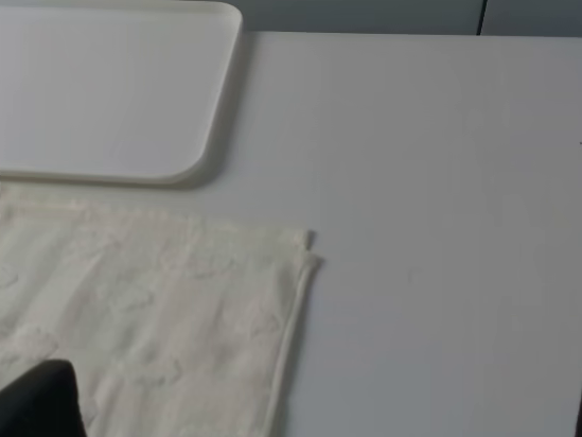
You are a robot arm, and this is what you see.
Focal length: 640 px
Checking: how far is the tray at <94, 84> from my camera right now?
Around 56 cm
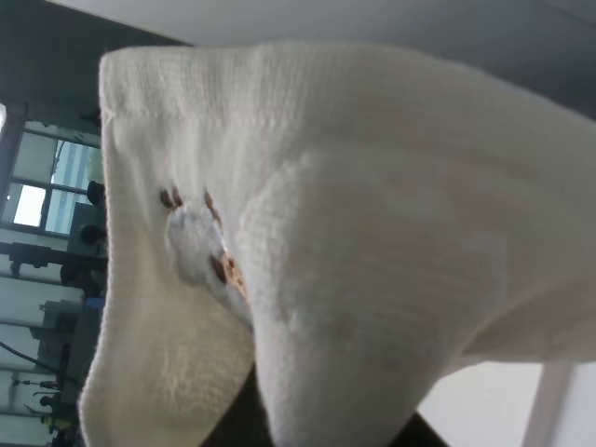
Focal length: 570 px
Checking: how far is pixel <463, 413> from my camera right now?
Around 38 cm
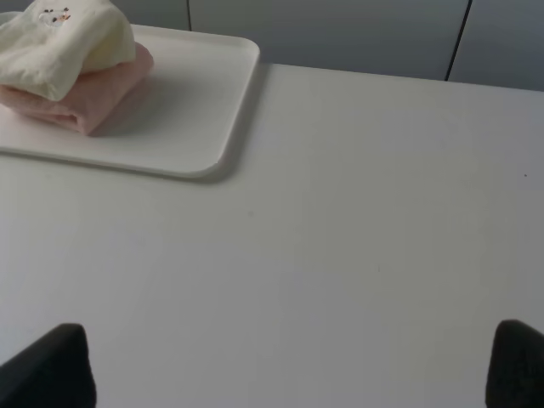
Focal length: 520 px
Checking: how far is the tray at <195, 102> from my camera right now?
Around 55 cm
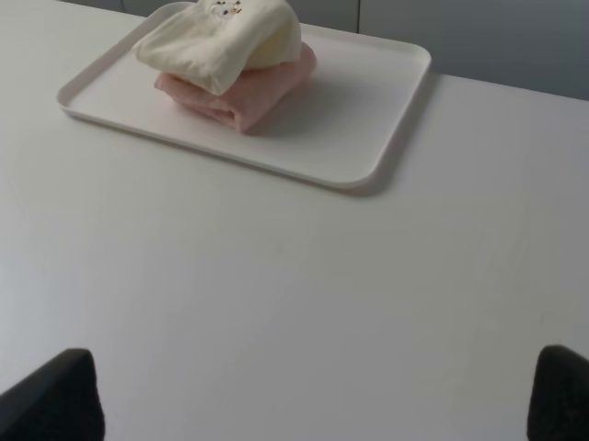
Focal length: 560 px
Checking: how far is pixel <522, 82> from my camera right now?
Around 65 cm
